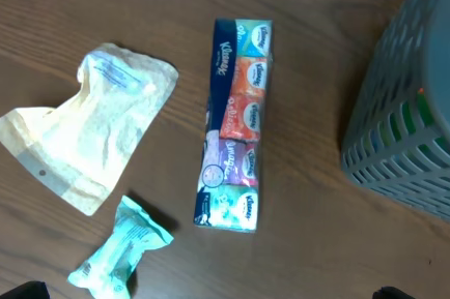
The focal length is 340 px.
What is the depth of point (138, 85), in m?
0.439
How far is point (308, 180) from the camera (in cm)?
45.2
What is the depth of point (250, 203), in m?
0.390
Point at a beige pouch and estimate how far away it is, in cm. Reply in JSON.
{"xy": [89, 120], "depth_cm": 42.3}
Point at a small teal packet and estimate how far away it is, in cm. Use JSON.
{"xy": [120, 250], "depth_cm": 39.4}
